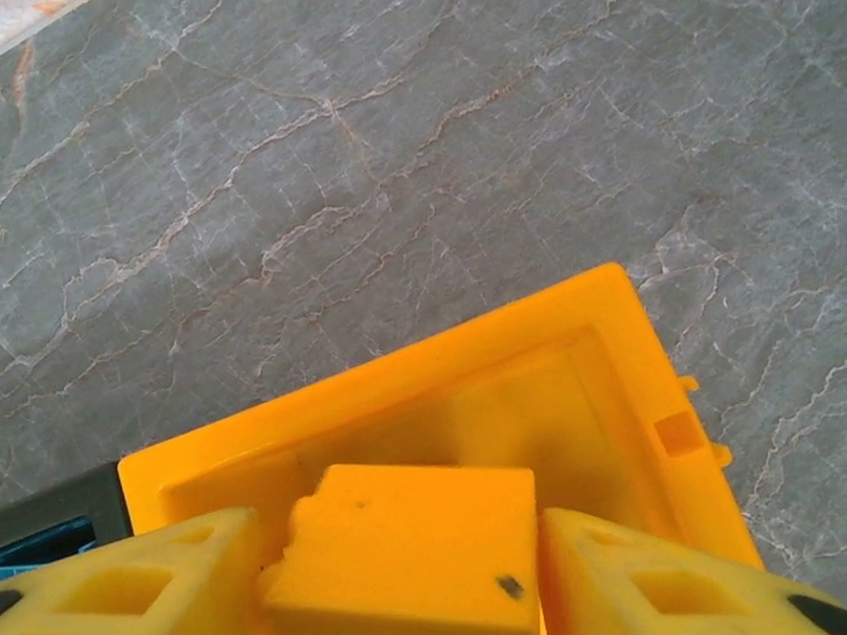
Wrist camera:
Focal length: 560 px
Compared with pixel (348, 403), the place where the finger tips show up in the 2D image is lower.
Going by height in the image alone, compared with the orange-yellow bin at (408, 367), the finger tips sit lower.
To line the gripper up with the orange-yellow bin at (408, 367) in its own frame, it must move 0.6 inches up.
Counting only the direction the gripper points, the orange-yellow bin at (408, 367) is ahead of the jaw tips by 1.3 inches.
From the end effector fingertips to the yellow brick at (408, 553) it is 0.6 inches.
